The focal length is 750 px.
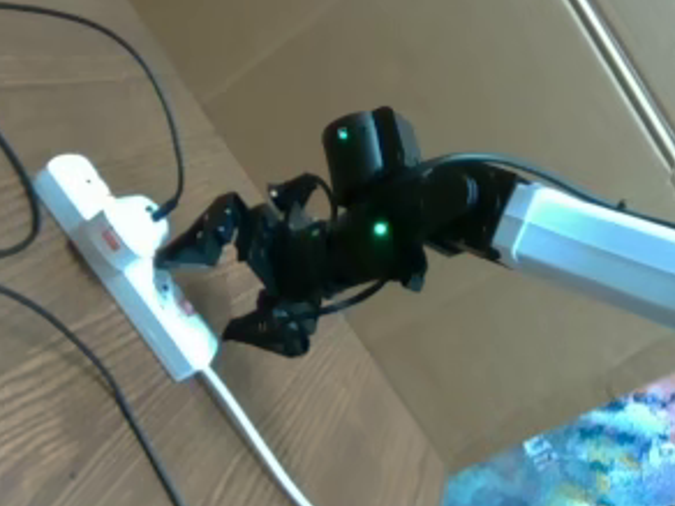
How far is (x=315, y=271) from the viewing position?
0.582 m

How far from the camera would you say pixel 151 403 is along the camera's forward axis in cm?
56.6

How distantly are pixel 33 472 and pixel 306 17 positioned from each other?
651mm

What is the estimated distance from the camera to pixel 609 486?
0.983m

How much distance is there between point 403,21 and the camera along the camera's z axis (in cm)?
88.9

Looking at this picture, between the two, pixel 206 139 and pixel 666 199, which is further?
pixel 206 139

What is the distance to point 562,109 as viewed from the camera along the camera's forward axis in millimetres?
863

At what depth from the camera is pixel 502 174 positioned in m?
0.515

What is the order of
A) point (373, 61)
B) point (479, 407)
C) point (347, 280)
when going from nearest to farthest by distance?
point (347, 280) → point (373, 61) → point (479, 407)

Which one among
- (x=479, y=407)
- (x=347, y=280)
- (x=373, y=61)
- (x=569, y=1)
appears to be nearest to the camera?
(x=347, y=280)

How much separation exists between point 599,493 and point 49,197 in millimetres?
786

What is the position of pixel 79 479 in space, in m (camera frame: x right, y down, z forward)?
(-0.165, 0.145, 0.466)

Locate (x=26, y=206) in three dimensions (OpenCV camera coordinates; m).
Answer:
(-0.239, -0.035, 0.567)

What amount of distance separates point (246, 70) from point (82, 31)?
0.716 ft

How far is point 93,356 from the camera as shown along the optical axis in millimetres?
540

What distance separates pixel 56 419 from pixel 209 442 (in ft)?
0.499

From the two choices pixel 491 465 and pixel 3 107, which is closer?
pixel 3 107

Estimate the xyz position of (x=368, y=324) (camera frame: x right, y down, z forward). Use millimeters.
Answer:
(39, 94, 982)

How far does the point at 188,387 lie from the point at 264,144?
433 millimetres

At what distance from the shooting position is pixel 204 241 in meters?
0.594

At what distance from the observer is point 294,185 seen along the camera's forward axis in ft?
2.165

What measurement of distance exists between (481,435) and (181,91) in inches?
23.11

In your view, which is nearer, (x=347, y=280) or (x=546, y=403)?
(x=347, y=280)
